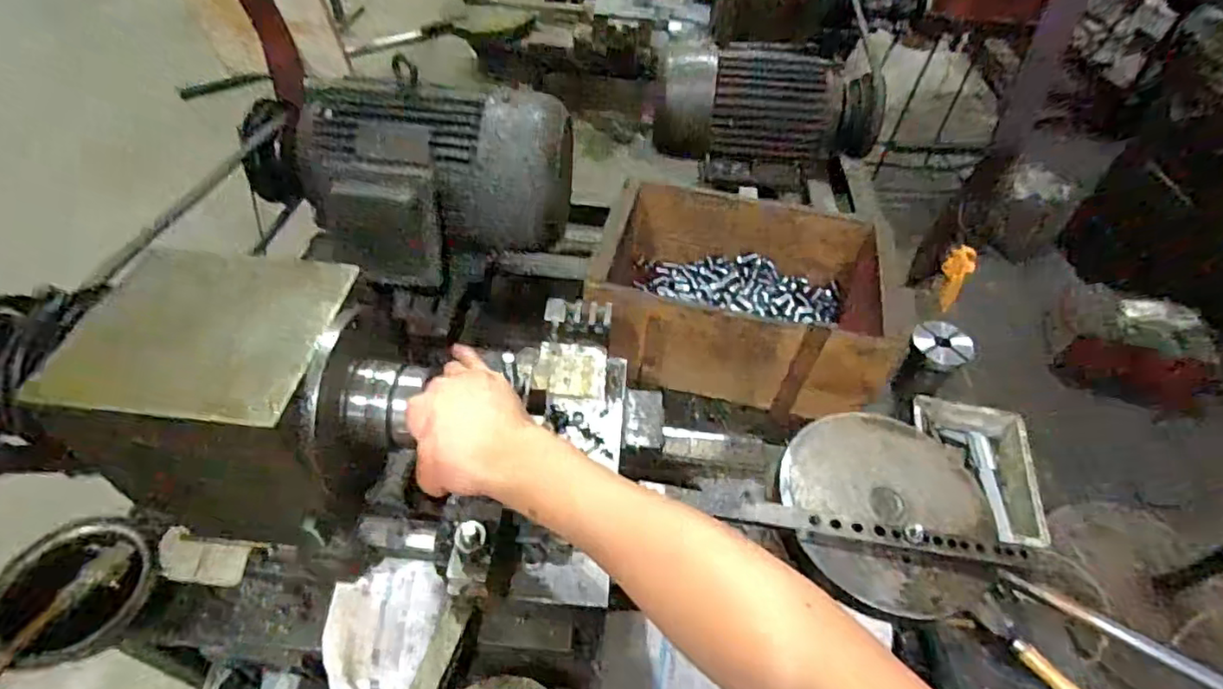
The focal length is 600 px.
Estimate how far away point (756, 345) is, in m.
0.724
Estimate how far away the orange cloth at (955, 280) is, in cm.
92.0
